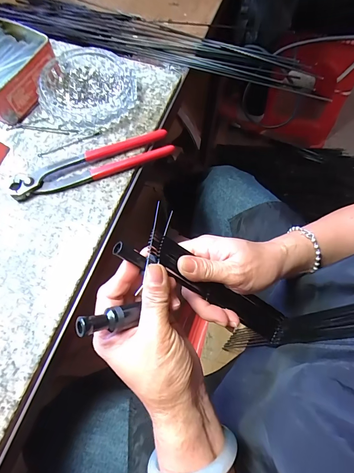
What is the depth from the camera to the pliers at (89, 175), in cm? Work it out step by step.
Edge pixels: (12, 196), (170, 144)
True span parallel to the image plane ≈ 20.4 cm
Span in the image = √((170 - 12)² + (196 - 144)²) = 166 px
Focal length ≈ 280 px
Distance from the camera = focal length · true span / span in the image = 280 · 20.4 / 166 = 34.4 cm
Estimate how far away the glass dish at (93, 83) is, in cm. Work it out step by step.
Edge pixels: (38, 88), (137, 88)
True span parallel to the image plane ≈ 13.2 cm
Span in the image = 137 - 38 = 99 px
Distance from the camera = focal length · true span / span in the image = 280 · 13.2 / 99 = 37.3 cm
